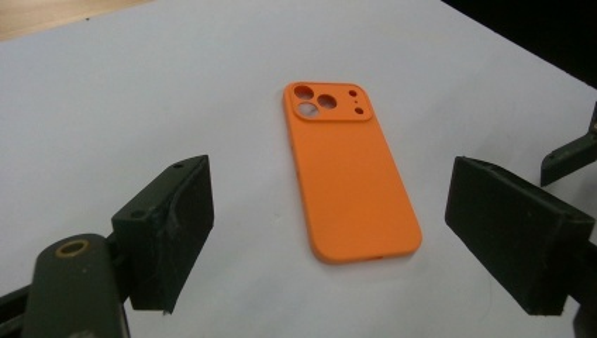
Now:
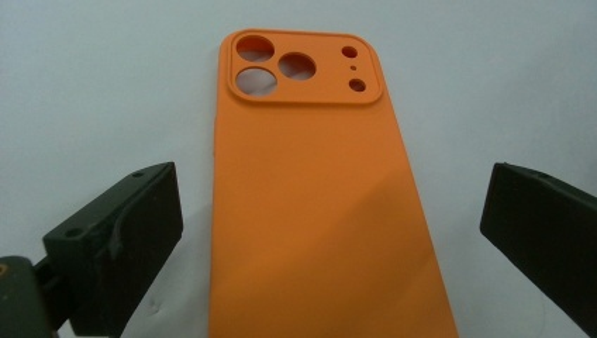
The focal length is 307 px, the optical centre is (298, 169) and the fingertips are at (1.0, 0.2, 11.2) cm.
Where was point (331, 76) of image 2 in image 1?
[345, 106]
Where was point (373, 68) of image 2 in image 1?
[366, 101]
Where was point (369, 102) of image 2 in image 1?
[366, 119]
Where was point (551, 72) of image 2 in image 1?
[462, 101]
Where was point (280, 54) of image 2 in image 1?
[317, 95]
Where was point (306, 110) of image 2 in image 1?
[335, 124]
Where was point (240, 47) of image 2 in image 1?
[295, 91]
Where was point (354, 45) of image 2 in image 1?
[354, 89]
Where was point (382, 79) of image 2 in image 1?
[371, 107]
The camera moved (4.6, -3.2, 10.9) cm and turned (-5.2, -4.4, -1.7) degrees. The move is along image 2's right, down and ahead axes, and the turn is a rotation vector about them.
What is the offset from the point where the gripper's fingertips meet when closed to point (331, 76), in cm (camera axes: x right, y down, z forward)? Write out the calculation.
In image 1: (345, 106)
Lens distortion: small
Corrected for the turn = (345, 106) rotated by (5.2, 4.4, 1.7) degrees = (373, 77)
Disparity in x = 373 - 331 = 42 px
Pixels from centre = 373 - 298 = 75 px
Depth = (focal length * move right - pixels from centre * move ahead) / disparity = (307 * 4.6 - 75 * 10.9) / 42 = (1412.2 - 817.5) / 42 = 594.7 / 42 = 14.2 cm
Right of the camera = (x - centre x) * depth / focal length = (331 - 298) * 14.2 / 307 = 1.5 cm
Down from the camera = (y - centre y) * depth / focal length = (76 - 169) * 14.2 / 307 = -4.3 cm
Offset = (right, down, depth) - fingertips = (1.5, -4.3, 14.2) - (1.0, 0.2, 11.2) = (0.5, -4.5, 3.0) cm
If I closed now, would that point be between the fingertips? no
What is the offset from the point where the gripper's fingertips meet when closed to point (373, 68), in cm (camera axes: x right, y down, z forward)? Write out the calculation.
In image 1: (366, 101)
Lens distortion: small
Corrected for the turn = (366, 101) rotated by (5.2, 4.4, 1.7) degrees = (396, 72)
Disparity in x = 396 - 373 = 23 px
Pixels from centre = 396 - 298 = 98 px
Depth = (focal length * move right - pixels from centre * move ahead) / disparity = (307 * 4.6 - 98 * 10.9) / 23 = (1412.2 - 1068.2) / 23 = 344 / 23 = 15.0 cm
Right of the camera = (x - centre x) * depth / focal length = (373 - 298) * 15.0 / 307 = 3.7 cm
Down from the camera = (y - centre y) * depth / focal length = (68 - 169) * 15.0 / 307 = -4.9 cm
Offset = (right, down, depth) - fingertips = (3.7, -4.9, 15.0) - (1.0, 0.2, 11.2) = (2.7, -5.1, 3.8) cm
If I closed now, would that point be between the fingertips? no
